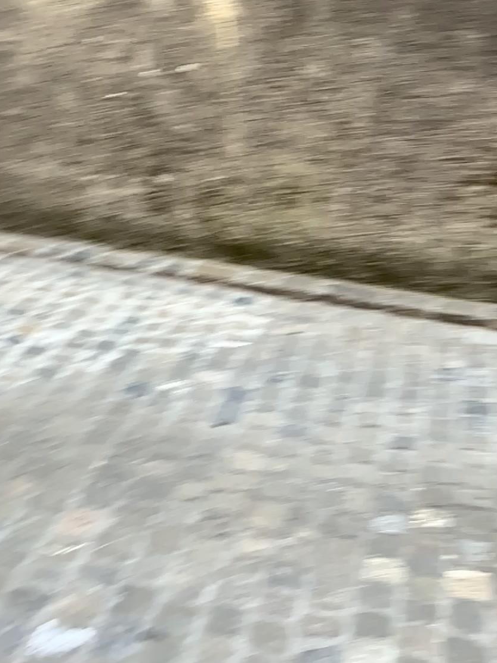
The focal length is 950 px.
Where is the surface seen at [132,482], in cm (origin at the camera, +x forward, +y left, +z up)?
(242, 29, -38)

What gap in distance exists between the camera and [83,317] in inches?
132

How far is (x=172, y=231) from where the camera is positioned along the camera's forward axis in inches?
152

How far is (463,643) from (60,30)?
285cm

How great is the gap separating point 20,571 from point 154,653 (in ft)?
1.28

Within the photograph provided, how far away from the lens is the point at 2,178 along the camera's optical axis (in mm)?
4077

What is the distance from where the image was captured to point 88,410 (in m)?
2.76

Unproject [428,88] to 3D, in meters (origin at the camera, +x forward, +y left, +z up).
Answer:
(3.30, -0.63, 0.85)

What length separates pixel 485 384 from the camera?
2.91m

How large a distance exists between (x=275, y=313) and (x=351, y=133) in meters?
0.72

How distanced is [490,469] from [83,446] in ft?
3.52

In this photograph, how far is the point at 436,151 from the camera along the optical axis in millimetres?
3357

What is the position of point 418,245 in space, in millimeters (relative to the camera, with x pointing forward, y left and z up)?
(3479, -626, 316)

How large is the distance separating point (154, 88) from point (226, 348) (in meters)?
1.18

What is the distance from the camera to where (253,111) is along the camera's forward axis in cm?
356

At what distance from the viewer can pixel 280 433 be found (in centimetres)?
265

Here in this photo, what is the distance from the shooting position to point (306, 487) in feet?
7.91
